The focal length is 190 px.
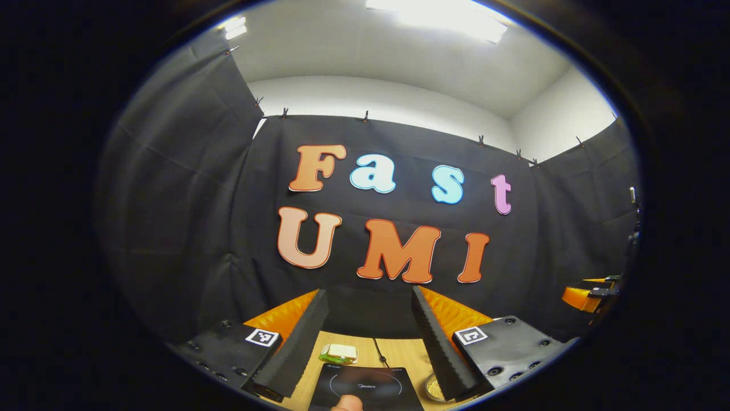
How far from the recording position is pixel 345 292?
0.661 m

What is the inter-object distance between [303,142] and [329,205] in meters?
0.361

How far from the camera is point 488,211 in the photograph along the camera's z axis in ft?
2.250

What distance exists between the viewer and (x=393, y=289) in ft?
2.179

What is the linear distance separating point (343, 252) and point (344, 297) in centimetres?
22.1

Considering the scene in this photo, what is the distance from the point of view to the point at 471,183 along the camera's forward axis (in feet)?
2.332

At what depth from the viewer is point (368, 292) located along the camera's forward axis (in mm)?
662

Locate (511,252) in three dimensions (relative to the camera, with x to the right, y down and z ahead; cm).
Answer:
(71.1, 24.5, 64.1)

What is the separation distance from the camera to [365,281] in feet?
2.188

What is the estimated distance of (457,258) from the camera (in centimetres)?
66.6

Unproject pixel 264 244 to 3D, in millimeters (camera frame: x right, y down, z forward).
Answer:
(-430, 181, 695)

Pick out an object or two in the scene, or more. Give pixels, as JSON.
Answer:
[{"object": "black induction cooktop", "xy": [365, 388]}, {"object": "cable", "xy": [381, 357]}, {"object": "pot", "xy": [433, 388]}]

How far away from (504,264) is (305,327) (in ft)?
3.039

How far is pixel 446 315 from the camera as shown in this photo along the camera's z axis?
85mm

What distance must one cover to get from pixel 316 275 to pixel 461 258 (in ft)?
1.989
